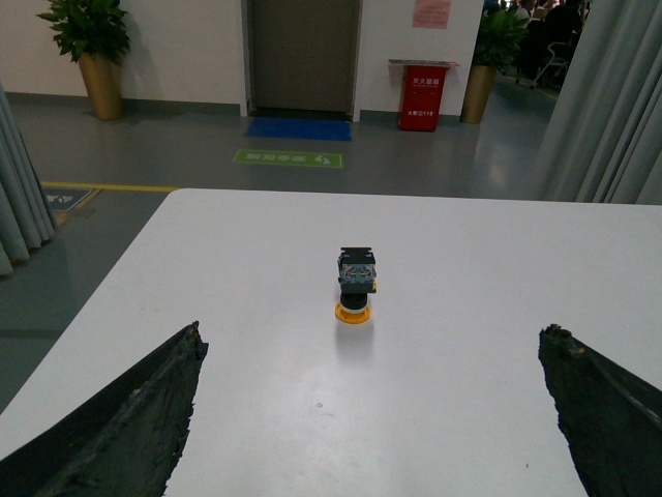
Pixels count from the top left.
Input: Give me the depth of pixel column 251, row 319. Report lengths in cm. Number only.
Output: 43.2
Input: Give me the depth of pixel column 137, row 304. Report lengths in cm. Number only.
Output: 44.7
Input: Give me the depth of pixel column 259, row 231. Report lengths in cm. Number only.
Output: 60.4
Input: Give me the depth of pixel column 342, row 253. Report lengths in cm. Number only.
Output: 41.5
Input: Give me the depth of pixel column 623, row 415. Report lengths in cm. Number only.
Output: 7.4
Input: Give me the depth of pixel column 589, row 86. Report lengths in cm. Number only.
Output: 129.8
